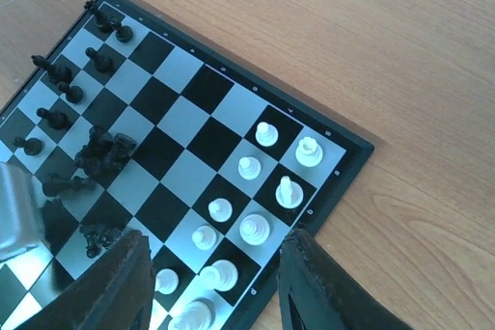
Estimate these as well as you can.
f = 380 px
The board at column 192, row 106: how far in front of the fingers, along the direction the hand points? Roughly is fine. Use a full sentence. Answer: The remaining forward travel before the fingers are even with the board at column 192, row 106 is 0.20 meters.
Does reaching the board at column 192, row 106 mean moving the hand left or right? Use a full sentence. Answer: Relative to the gripper, the board at column 192, row 106 is on the left.
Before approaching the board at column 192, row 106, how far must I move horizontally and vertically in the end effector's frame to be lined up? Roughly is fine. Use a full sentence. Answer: The sideways and vertical offset from the gripper's axis to the board at column 192, row 106 is 0.02 meters left and 0.05 meters down.
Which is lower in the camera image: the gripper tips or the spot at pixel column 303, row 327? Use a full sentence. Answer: The spot at pixel column 303, row 327 is lower in the camera image.
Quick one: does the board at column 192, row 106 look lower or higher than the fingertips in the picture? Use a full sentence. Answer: The board at column 192, row 106 is higher in the picture.
